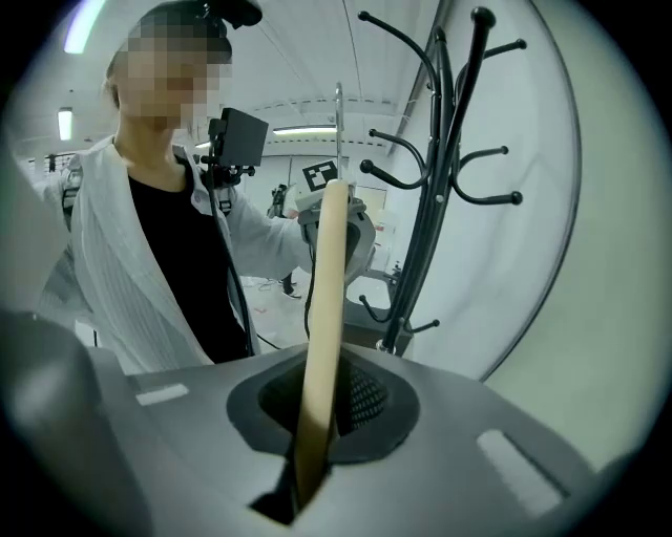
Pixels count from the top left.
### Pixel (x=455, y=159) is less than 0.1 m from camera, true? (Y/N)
N

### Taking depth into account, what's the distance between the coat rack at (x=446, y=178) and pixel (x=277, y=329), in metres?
Just about 1.990 m.

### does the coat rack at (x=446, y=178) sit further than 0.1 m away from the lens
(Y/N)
Y

